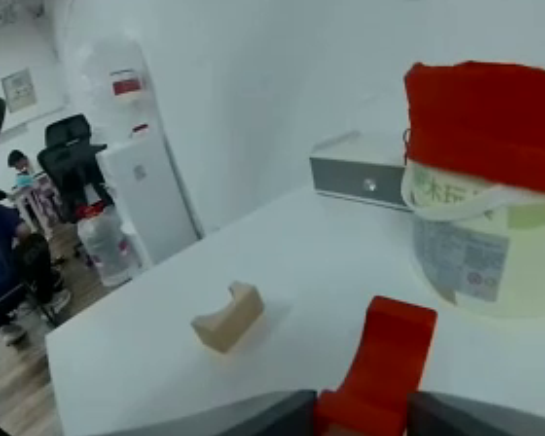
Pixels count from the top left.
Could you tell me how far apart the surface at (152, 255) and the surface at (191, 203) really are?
about 0.308 meters
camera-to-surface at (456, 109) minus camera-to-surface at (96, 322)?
about -0.166 meters
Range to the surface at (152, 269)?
about 0.411 meters
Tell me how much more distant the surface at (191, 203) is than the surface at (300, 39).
about 0.871 meters
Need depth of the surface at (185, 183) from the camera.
about 1.415 meters
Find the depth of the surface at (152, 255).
about 1.429 meters
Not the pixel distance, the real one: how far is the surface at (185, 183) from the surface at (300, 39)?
about 0.966 meters
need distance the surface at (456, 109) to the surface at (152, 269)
about 0.401 meters
